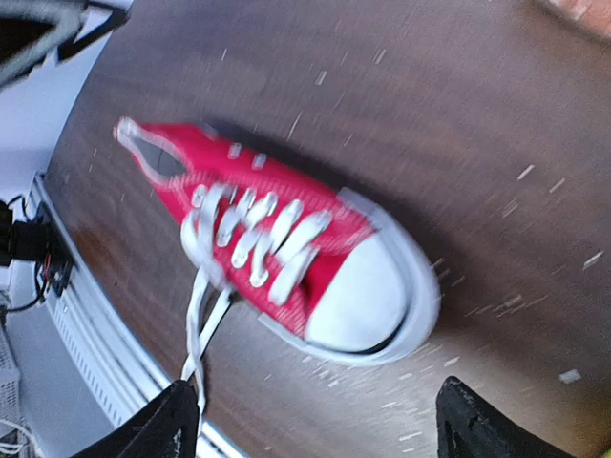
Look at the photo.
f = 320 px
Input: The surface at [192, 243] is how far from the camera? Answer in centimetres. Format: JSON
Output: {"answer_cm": 17.1}
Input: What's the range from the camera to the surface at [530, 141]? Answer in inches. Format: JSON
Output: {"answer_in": 6.3}
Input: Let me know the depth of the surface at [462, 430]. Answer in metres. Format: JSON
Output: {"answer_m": 0.072}
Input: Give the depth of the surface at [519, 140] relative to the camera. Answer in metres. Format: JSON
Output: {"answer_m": 0.164}
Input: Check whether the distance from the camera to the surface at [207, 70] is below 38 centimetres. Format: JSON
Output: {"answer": true}
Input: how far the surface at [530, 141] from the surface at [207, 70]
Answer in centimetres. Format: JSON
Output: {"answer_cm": 28.9}
